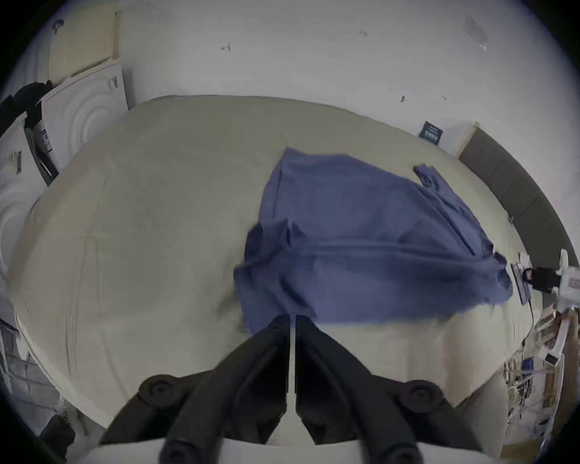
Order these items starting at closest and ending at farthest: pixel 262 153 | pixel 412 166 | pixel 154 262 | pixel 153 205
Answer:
1. pixel 154 262
2. pixel 153 205
3. pixel 262 153
4. pixel 412 166

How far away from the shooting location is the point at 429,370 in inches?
5.99

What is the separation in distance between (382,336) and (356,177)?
278 millimetres

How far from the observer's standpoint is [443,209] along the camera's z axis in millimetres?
329

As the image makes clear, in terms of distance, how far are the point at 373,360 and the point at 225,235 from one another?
9.44 inches

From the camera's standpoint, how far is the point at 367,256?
239mm

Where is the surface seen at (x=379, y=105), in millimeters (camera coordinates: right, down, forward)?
(487, -703, 787)

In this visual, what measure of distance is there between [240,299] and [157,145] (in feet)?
1.40

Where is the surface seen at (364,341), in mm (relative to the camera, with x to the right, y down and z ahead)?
(85, 125, 176)

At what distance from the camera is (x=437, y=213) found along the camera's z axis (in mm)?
322

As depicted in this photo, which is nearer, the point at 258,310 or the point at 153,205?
the point at 258,310

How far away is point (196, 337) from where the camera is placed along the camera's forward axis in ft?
0.50

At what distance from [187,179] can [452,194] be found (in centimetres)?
69.1

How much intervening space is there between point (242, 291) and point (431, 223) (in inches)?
14.59

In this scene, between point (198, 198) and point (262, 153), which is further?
point (262, 153)

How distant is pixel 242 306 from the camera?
7.10 inches

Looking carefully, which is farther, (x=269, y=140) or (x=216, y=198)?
(x=269, y=140)

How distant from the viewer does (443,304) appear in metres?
0.21

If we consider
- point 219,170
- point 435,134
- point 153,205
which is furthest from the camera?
point 435,134

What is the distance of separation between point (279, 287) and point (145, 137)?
0.55m

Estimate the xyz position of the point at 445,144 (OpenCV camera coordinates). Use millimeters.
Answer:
(1056, -619, 872)

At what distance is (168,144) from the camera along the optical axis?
35.2 cm

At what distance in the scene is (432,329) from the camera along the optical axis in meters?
0.19
